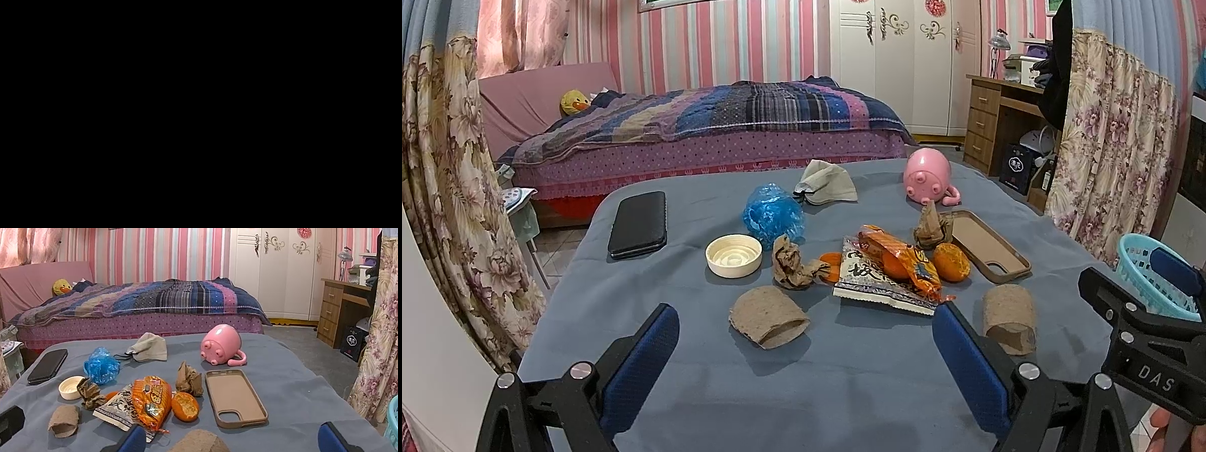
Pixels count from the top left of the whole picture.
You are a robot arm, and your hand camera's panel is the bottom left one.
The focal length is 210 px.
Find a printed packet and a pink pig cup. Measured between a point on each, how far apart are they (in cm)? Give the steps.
Printed packet: pixel (117, 409), depth ~ 25.1 cm
Pink pig cup: pixel (222, 345), depth ~ 42.6 cm
Gap in the image plane ~ 17.1 cm
Depth gap = 42.6 - 25.1 = 17.5 cm
Straight-line distance = sqrt(gap in the image plane**2 + depth gap**2) = sqrt(17.1**2 + 17.5**2) = 24.5 cm
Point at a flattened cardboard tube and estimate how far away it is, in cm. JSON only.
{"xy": [64, 421], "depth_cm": 21.1}
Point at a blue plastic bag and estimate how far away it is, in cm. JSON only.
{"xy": [102, 365], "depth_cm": 34.3}
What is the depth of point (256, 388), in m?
0.37
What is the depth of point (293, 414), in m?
0.30
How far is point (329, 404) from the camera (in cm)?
32.7
